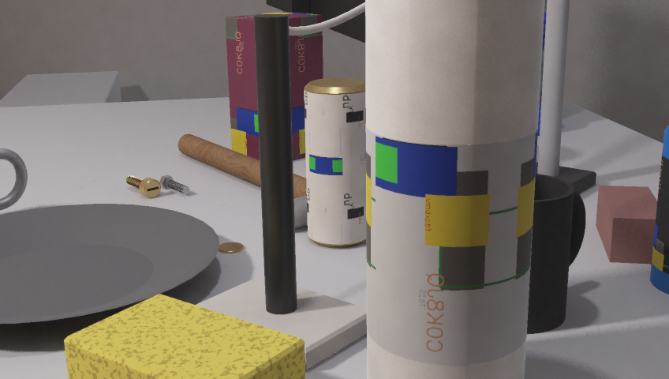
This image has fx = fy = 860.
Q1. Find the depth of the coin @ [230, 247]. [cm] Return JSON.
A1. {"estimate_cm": 71.4}

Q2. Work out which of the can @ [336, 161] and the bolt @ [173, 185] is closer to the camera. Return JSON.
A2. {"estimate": "can"}

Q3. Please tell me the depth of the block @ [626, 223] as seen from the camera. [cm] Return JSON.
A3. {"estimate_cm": 66.5}

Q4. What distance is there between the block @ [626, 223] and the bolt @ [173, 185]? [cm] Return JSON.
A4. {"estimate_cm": 43.8}

